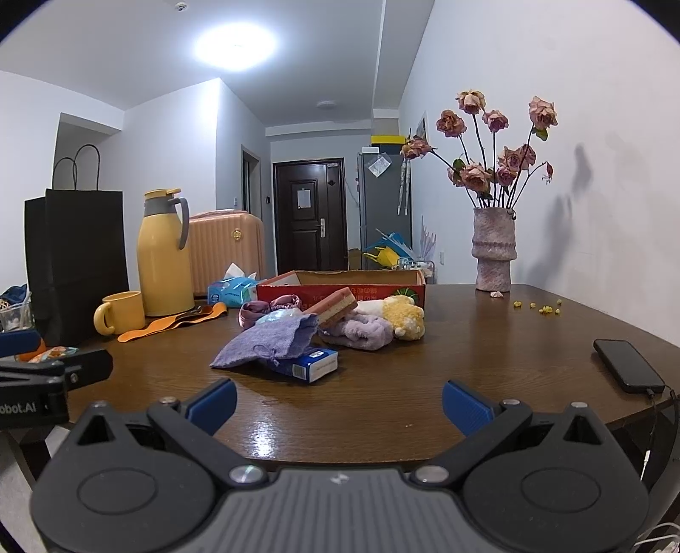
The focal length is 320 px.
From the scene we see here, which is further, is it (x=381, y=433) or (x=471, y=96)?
(x=471, y=96)

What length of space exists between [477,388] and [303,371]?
0.648ft

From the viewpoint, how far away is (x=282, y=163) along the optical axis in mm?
4793

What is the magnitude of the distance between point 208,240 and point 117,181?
320.5 centimetres

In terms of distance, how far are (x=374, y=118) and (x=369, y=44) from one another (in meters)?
1.441

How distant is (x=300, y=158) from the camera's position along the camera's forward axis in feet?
15.609

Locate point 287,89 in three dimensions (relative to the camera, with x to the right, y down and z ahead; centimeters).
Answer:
(-65.0, -261.7, 310.6)

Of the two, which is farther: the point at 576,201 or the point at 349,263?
the point at 349,263

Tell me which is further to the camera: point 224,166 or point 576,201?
point 224,166

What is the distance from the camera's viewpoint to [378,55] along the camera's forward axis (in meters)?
2.335

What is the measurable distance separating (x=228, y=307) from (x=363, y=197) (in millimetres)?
2822

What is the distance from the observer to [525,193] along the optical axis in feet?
3.018

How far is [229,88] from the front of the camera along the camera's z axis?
111.13 inches

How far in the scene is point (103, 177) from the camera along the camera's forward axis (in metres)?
2.749

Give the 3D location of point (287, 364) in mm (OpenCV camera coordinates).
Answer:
(-63, 67, 363)

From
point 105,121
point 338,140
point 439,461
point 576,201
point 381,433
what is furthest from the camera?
point 338,140

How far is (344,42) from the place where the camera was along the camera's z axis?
2.136 metres

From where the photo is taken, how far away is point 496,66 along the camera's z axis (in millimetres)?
877

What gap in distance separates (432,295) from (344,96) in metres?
3.735

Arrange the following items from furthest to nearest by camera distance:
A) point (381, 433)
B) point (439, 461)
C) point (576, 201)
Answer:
point (576, 201) → point (381, 433) → point (439, 461)

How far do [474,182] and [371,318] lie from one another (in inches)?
17.95

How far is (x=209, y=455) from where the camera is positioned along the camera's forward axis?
6.0 cm

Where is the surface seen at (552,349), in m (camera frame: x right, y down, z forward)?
(0.324, 0.064, 0.404)
